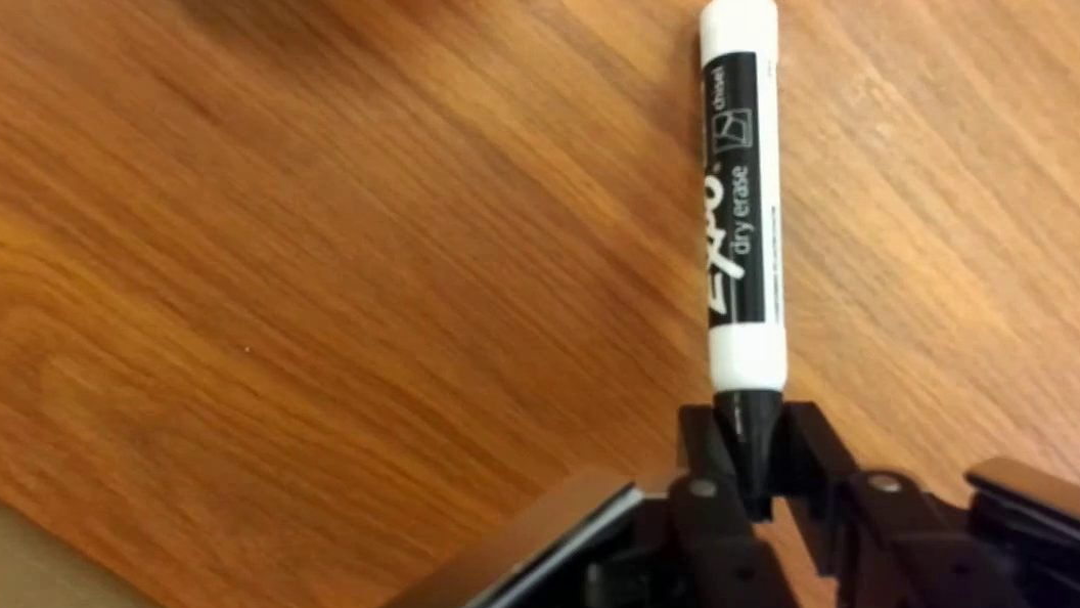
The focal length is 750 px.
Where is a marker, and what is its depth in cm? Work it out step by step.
Pixel: (735, 190)
Edge pixels: (706, 254), (780, 251)
Apparent span = √((780 - 706)² + (254 - 251)²) = 74 px
Physical span ≈ 1.7 cm
Distance from the camera = focal length · physical span / apparent span = 750 · 1.7 / 74 = 17.2 cm
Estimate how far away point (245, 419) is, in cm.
20.7
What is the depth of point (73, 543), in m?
0.210
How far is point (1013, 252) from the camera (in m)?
0.214
